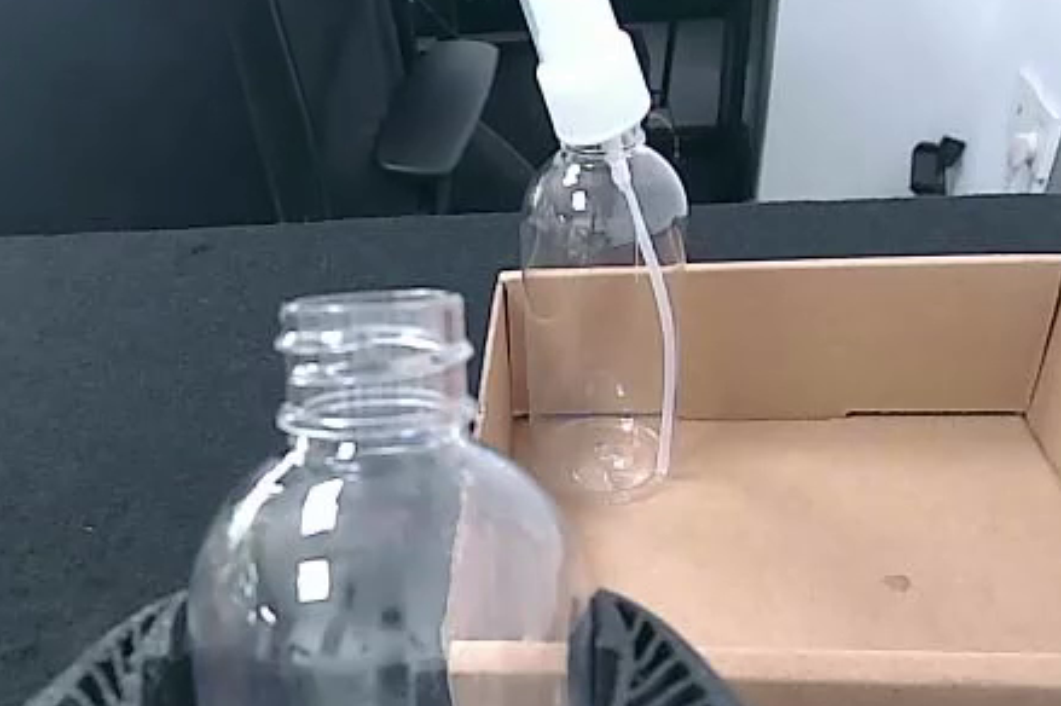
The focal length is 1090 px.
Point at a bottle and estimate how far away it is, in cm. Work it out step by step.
Pixel: (607, 199)
Edges: (522, 219), (684, 215)
Size in pixels = sqrt((684 - 522)^2 + (219 - 215)^2) = 162 px
Physical size ≈ 4.2 cm
Depth = focal length * physical size / size in pixels = 1090 * 4.2 / 162 = 28.3 cm
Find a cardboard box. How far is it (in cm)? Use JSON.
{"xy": [909, 533], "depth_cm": 29.5}
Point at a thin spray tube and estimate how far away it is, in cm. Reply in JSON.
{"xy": [612, 146], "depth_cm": 27.0}
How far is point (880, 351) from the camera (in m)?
0.32
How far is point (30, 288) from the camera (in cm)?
49.5
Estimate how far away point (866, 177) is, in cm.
167.0
